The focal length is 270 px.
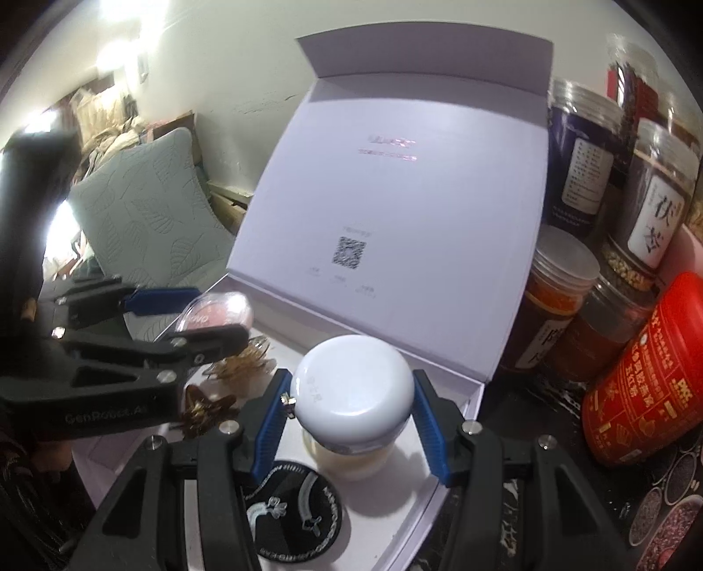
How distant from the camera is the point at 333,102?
19.6cm

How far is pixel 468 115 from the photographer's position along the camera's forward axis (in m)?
0.148

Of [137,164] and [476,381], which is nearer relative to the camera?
[476,381]

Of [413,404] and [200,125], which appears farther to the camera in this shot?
[200,125]

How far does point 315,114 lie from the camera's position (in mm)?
202

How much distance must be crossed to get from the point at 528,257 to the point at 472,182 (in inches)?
2.30

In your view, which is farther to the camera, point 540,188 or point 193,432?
point 193,432

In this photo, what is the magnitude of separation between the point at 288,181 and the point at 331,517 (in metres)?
0.240

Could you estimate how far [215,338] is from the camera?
128mm

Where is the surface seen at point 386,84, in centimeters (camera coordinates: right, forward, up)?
(3.2, 17.7, 19.1)

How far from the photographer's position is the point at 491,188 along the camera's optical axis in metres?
0.141

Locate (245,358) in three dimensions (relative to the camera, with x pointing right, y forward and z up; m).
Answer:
(-0.078, 0.191, -0.041)

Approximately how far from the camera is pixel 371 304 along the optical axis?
0.554 feet

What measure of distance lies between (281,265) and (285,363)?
8.4cm

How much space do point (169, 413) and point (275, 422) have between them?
0.042m

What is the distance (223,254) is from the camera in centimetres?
78.2

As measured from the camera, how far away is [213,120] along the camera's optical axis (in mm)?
646
